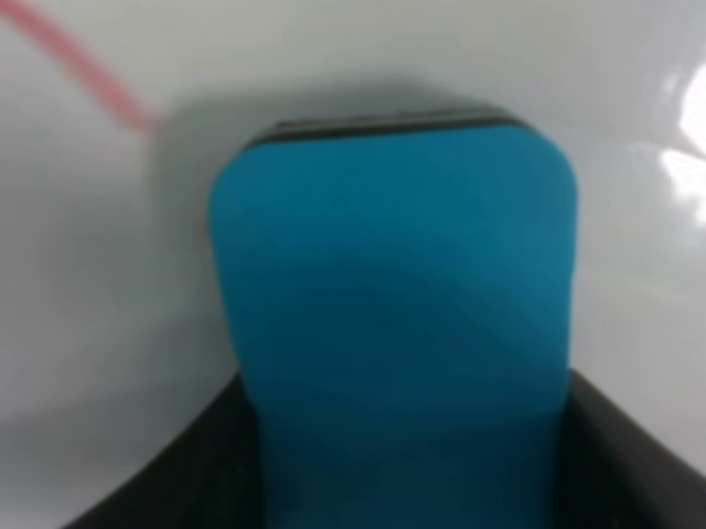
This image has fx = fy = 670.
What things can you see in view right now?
I can see a blue object with rounded corners, dark gripper parts, a whitish surface and a red stroke.
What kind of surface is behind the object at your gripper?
A glossy whitish surface is behind the blue object at my gripper.
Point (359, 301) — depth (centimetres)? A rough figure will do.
9 centimetres
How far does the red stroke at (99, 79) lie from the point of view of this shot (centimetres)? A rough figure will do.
11 centimetres
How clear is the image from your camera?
The image is blurry, with bright glare at the right edge.
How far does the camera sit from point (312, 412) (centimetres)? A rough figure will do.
10 centimetres
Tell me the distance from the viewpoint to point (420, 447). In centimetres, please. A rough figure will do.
10 centimetres
